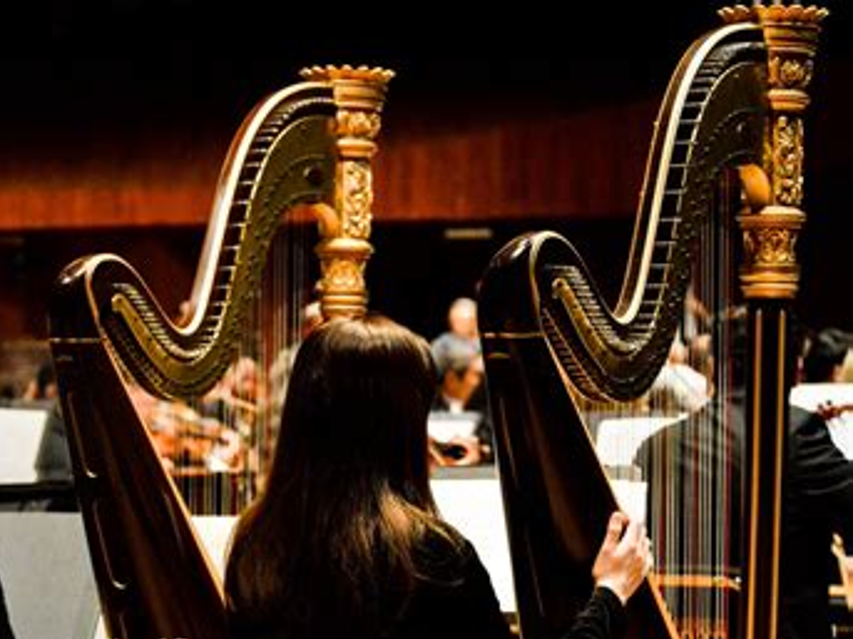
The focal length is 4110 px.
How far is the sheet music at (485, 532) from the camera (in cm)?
960.2
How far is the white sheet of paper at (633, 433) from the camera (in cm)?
1106.2
